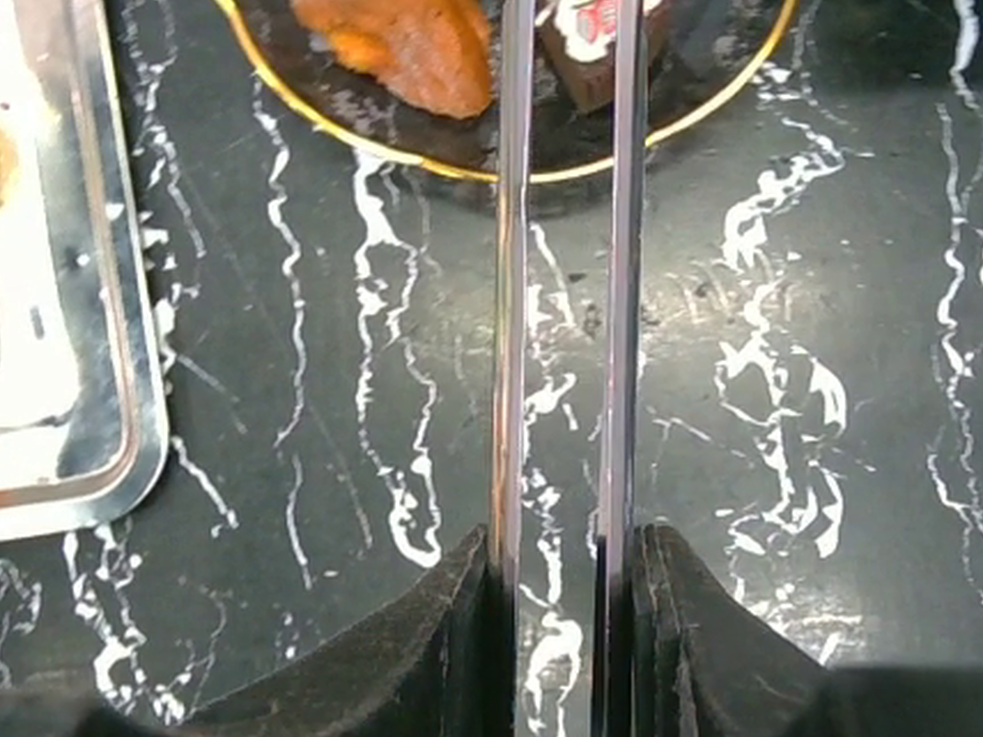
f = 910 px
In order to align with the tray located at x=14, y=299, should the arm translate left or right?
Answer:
left
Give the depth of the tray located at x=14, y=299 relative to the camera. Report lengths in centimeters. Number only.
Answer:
36.3
